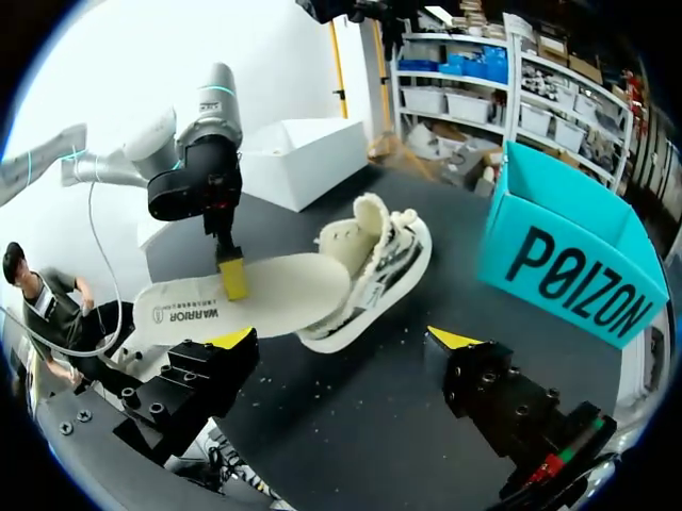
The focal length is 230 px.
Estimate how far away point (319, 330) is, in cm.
24.0
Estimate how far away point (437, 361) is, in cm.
8.5
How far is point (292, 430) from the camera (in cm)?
19.6
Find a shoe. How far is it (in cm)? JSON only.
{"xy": [382, 247], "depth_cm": 23.5}
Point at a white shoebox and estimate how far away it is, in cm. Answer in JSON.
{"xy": [294, 159], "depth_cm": 43.1}
